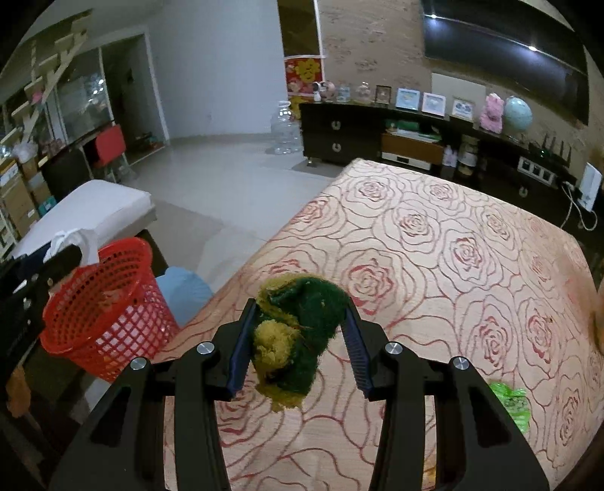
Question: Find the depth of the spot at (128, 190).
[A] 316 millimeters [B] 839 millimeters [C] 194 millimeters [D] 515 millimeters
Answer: D

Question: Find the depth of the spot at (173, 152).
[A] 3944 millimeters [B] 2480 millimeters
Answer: B

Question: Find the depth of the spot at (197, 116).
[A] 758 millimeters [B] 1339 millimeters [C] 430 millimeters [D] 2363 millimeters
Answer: D

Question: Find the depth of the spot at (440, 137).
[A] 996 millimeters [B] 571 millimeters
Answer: A

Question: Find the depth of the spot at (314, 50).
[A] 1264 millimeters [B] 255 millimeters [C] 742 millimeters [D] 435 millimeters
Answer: A

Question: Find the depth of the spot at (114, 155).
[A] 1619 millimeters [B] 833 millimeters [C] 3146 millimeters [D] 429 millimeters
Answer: A

